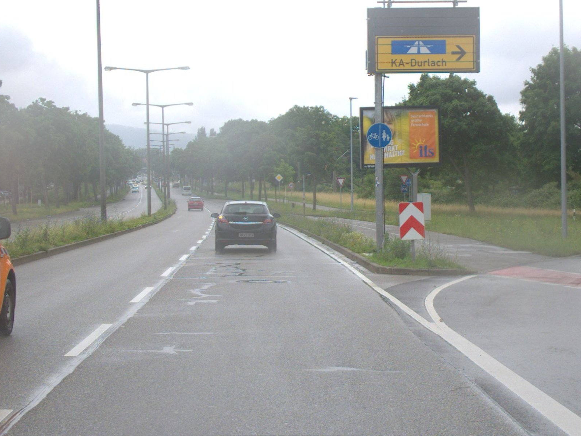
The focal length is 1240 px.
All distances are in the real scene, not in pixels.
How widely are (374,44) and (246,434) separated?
21.6 metres

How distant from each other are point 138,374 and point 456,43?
19.6 meters

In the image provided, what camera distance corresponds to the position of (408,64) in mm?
28775

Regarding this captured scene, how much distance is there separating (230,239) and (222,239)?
316mm

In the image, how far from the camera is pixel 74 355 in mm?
11648

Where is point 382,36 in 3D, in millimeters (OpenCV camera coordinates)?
(2113, -4170, 28743)

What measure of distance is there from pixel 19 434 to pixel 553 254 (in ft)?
86.2

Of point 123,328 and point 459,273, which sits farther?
point 459,273

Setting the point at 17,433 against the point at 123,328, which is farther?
the point at 123,328

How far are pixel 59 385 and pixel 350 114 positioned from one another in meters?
19.5

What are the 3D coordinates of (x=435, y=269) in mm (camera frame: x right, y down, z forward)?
(2869, 1001, 24569)

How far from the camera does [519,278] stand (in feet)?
80.4

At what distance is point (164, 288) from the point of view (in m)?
20.1

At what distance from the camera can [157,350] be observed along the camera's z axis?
12196 mm

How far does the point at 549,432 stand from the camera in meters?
8.12

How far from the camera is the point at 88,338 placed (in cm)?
1324

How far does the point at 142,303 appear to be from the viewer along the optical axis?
1749cm

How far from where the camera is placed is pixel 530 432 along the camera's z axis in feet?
26.5

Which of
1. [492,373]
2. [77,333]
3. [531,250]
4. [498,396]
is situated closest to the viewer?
[498,396]

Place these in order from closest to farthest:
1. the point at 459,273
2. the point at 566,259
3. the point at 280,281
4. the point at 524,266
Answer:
the point at 280,281 < the point at 459,273 < the point at 524,266 < the point at 566,259

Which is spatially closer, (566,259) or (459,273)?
(459,273)

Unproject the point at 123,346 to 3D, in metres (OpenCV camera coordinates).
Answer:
(-1.68, 1.28, 12.52)

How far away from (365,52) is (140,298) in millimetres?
12267
